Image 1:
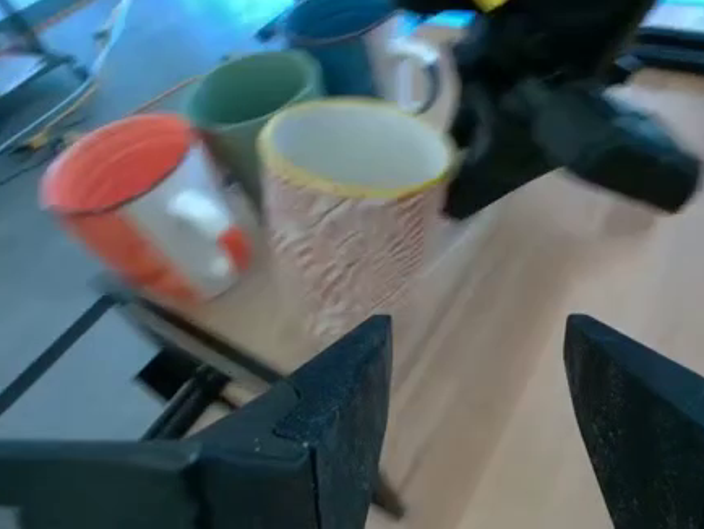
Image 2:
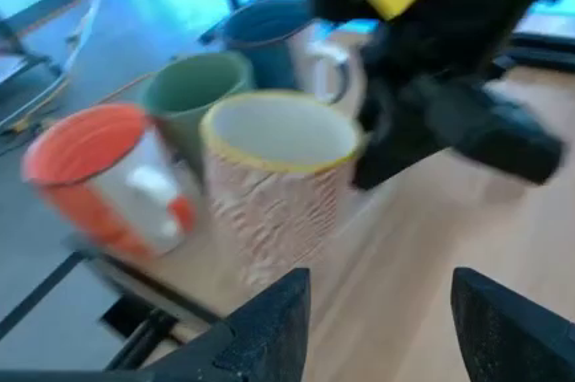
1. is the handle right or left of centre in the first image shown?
Left
